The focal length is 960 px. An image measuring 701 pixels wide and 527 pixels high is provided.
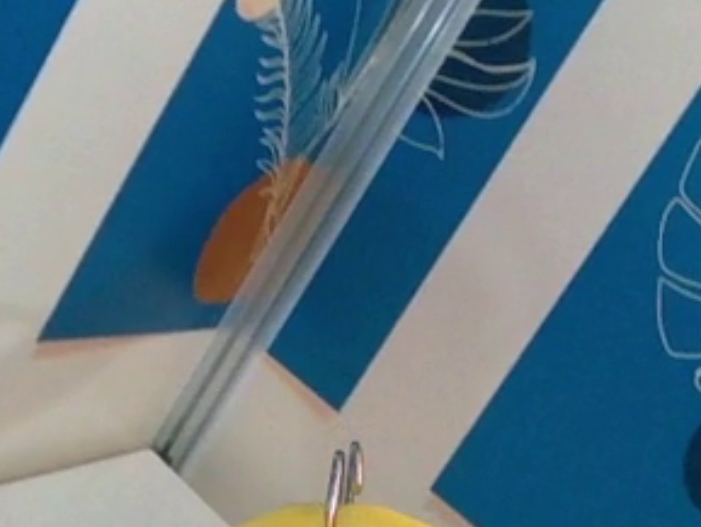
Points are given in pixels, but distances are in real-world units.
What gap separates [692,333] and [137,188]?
1.522 feet

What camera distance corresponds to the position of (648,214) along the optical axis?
2.672 ft

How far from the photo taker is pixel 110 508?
2.668 ft

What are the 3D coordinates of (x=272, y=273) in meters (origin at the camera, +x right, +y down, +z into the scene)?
(-0.076, 0.009, 0.932)

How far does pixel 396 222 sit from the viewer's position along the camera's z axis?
2.982 ft

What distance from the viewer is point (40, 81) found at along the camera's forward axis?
56.1 centimetres

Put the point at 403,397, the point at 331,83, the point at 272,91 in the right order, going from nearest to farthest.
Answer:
the point at 272,91 → the point at 331,83 → the point at 403,397

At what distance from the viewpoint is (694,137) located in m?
0.800

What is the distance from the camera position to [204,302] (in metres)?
0.891

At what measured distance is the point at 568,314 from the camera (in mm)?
841

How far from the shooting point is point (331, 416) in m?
0.931

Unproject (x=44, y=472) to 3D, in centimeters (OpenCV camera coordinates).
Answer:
(-26.2, 17.8, 82.1)

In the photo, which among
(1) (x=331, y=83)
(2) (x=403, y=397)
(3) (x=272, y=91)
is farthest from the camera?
(2) (x=403, y=397)

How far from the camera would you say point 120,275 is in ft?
2.458

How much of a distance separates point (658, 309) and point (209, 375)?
1.415 ft

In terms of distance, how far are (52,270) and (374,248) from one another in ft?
1.105

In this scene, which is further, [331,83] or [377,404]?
[377,404]

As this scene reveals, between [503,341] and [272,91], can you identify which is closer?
[272,91]

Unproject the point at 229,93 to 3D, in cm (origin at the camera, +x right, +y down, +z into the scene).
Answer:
(-9.3, -13.0, 72.3)

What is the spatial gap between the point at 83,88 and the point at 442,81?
39.8cm

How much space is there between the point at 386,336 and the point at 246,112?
0.883ft

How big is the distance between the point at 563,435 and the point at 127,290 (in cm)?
39.2
